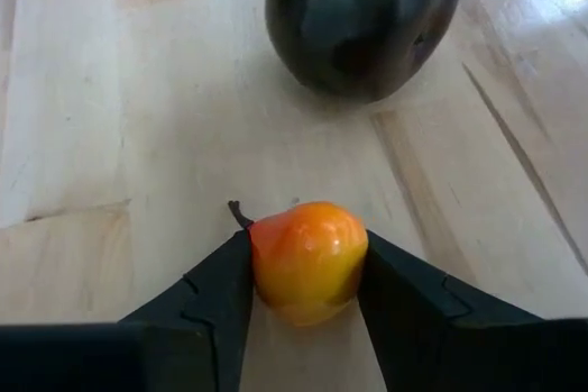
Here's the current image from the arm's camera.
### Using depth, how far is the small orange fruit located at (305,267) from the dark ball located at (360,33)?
63 mm

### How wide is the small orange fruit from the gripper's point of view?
27 mm

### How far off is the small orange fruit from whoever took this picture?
81 mm

